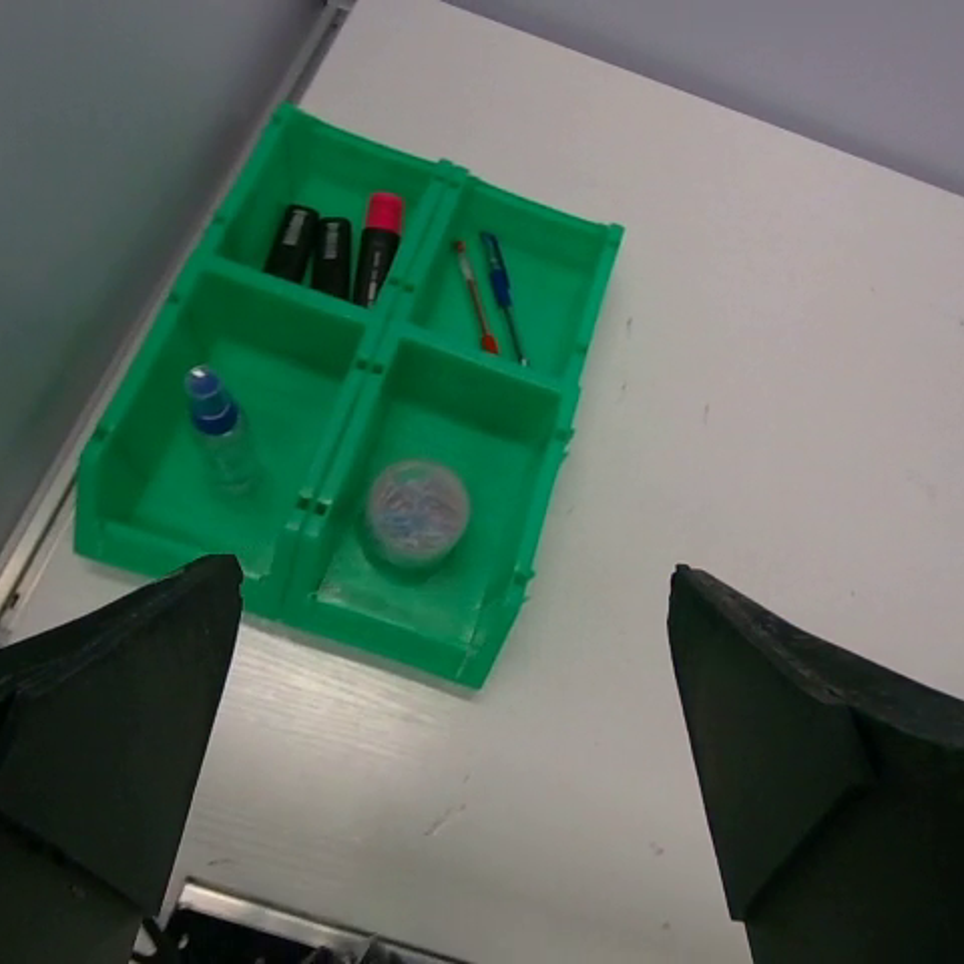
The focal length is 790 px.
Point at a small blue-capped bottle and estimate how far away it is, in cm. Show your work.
Location: (215, 412)
Edges: (197, 438), (244, 421)
Apparent span = √((244 − 197)² + (438 − 421)²) = 50 px
Actual span ≈ 2.5 cm
Depth = focal length × actual span / apparent span = 790 × 2.5 / 50 = 39.5 cm
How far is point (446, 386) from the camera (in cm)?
48.9
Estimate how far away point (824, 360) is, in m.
0.612
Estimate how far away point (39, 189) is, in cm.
41.1
